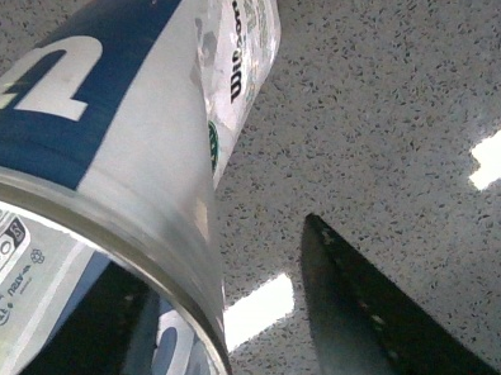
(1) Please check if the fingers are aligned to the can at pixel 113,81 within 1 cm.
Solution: no
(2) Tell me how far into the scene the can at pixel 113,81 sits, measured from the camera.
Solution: 9.7 cm from the camera.
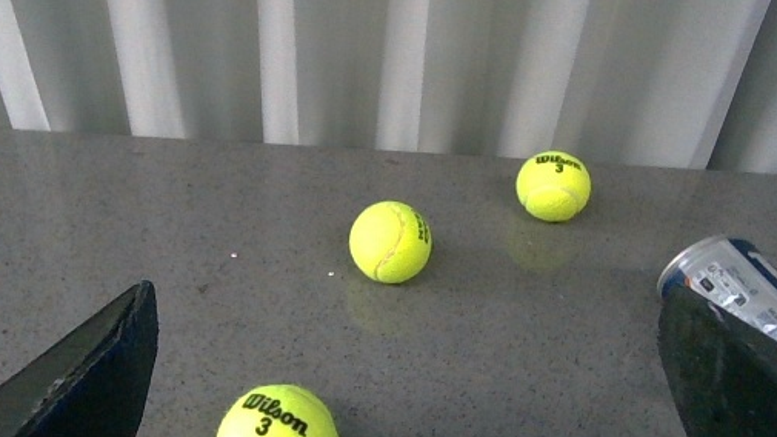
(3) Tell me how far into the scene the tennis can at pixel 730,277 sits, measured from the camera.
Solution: 35.0 cm from the camera.
